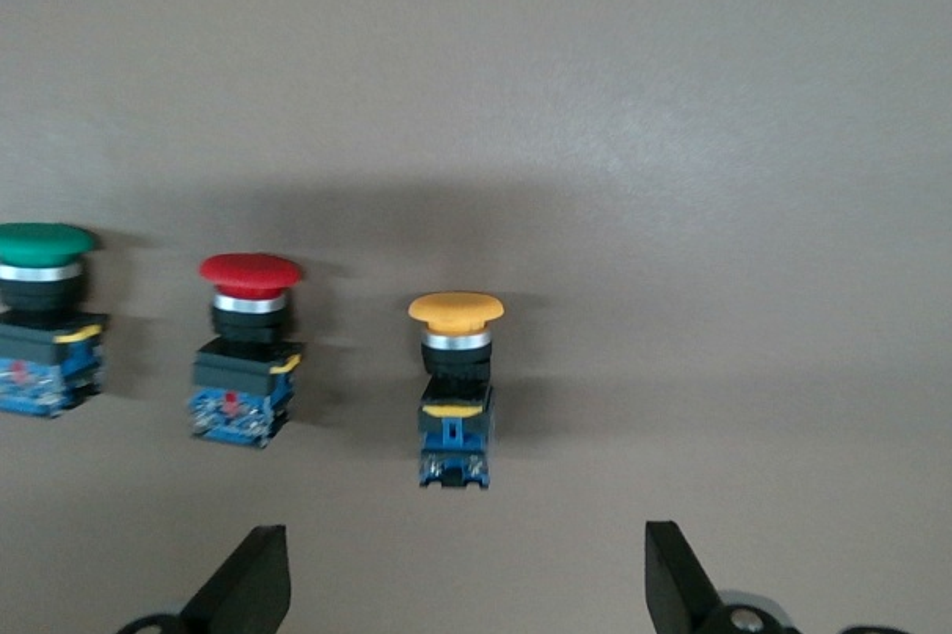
Which direction, left or right, would the red button at (x=242, y=275) need to go to end up on the other side of the yellow button at (x=448, y=311) as seen by the camera?
=> right
To push the yellow button at (x=448, y=311) away from the red button at (x=242, y=275), should I put my hand on the right or left side of the yellow button at (x=448, y=311), as seen from the camera?
=> left
Looking at a transparency of this image from its reverse side, is the green button at (x=29, y=244) to the left or right?
=> right
